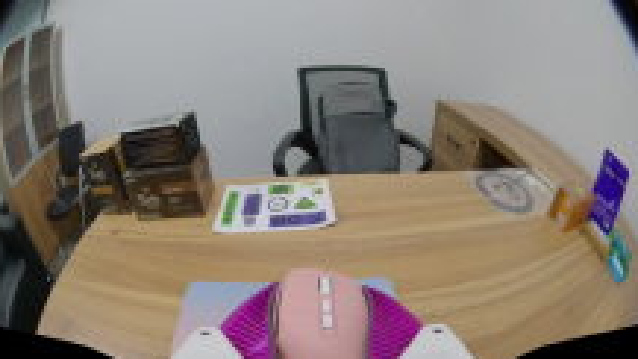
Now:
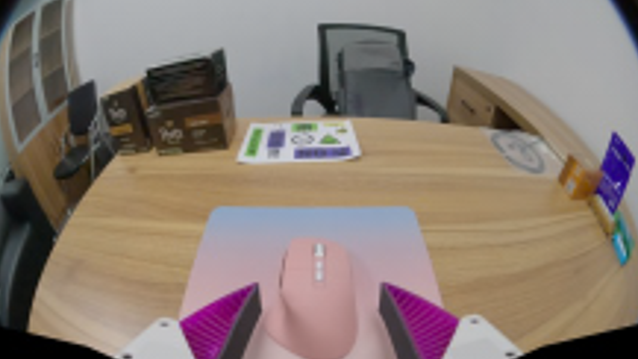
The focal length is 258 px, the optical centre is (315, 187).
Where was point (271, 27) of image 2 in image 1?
[253, 71]
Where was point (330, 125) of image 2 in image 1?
[307, 185]
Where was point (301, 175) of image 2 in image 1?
[275, 245]
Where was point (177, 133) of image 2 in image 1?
[154, 199]
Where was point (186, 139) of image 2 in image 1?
[163, 205]
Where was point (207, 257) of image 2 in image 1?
[185, 332]
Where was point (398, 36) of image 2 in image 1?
[379, 75]
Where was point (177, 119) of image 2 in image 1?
[153, 186]
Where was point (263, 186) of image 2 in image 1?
[237, 259]
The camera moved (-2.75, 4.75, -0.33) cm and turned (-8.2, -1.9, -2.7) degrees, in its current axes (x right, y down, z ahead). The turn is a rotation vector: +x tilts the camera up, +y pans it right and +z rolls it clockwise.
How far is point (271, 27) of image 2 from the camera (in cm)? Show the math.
Match in image 1: (253, 71)
Lens distortion: too large to triangulate
Depth by eye ≈ 132.2 cm
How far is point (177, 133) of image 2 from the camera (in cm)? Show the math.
Match in image 1: (154, 199)
Lens distortion: too large to triangulate
Depth by eye ≈ 40.6 cm
